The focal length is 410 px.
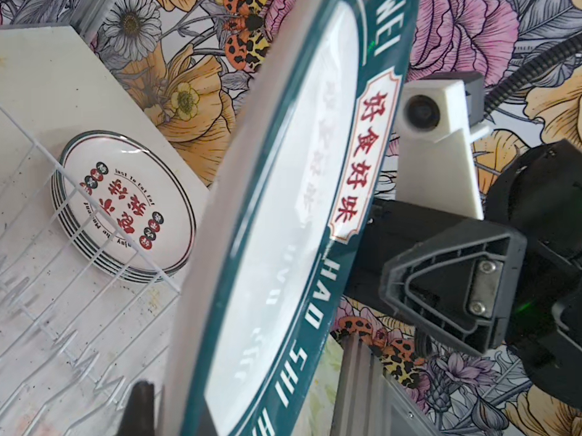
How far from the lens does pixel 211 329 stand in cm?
6.9

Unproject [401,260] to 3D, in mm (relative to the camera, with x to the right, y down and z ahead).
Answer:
(50, 18, 231)

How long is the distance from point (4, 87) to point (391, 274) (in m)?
0.504

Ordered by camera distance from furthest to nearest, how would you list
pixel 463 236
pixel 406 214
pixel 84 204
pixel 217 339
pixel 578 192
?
pixel 84 204, pixel 578 192, pixel 406 214, pixel 463 236, pixel 217 339

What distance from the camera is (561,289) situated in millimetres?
335

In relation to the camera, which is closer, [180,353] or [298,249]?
[180,353]

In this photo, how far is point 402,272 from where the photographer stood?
235 millimetres

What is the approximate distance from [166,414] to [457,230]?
21.4cm

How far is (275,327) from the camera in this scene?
0.616ft

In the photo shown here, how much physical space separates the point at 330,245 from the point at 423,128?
0.110 metres

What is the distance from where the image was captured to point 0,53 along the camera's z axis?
0.474 meters

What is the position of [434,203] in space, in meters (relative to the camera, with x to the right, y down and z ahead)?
(0.083, -0.010, 0.292)

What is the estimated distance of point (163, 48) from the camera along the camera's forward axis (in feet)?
2.277

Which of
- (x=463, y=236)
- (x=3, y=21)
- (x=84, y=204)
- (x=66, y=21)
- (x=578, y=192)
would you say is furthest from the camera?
(x=66, y=21)

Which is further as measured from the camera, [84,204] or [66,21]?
[66,21]

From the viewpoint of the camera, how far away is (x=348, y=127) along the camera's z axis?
18.8 centimetres

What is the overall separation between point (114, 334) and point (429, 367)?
573 mm

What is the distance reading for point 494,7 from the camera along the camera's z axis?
598 mm

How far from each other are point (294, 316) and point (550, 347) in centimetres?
21.5

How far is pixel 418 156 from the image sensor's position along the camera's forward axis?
0.289 metres

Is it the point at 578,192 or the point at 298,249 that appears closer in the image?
the point at 298,249

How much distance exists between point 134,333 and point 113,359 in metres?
0.040

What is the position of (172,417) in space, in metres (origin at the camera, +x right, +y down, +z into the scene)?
(-0.020, 0.031, 0.070)
